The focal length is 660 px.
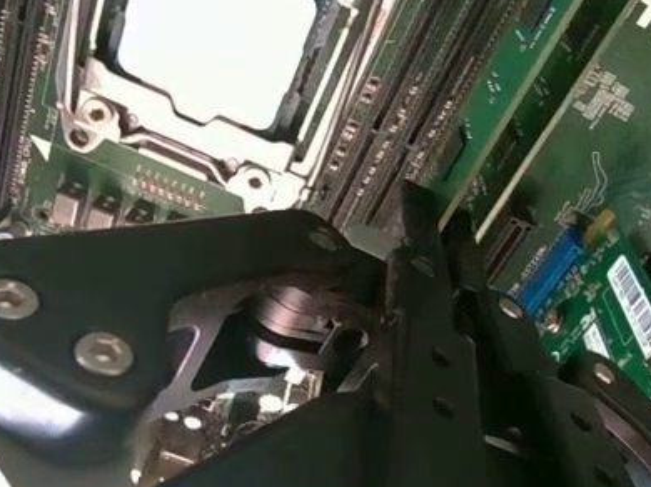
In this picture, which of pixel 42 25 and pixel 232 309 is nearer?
pixel 232 309

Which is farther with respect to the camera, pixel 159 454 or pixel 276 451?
pixel 159 454

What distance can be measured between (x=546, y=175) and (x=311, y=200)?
69mm

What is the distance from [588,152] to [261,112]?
3.57 inches

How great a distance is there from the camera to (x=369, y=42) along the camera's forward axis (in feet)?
0.557

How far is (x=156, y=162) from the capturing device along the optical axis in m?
0.198

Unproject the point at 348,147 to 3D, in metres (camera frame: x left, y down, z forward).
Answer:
(-0.007, -0.027, 0.187)

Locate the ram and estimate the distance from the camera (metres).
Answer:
(521, 65), 0.150 metres

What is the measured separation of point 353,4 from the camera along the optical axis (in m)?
0.162

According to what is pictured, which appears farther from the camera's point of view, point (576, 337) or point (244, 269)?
point (576, 337)

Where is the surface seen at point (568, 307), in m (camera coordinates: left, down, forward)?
(-0.067, 0.018, 0.178)

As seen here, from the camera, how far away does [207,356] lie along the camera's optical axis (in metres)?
0.106

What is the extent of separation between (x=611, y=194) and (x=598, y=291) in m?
0.034

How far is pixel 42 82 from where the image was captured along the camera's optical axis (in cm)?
19.0

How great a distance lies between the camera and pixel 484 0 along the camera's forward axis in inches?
6.33

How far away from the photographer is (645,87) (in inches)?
6.64

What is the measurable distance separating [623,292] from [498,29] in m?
0.072

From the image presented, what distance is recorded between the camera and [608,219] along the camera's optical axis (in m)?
0.179

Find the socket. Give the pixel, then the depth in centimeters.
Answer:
(212, 22), 16.7 centimeters
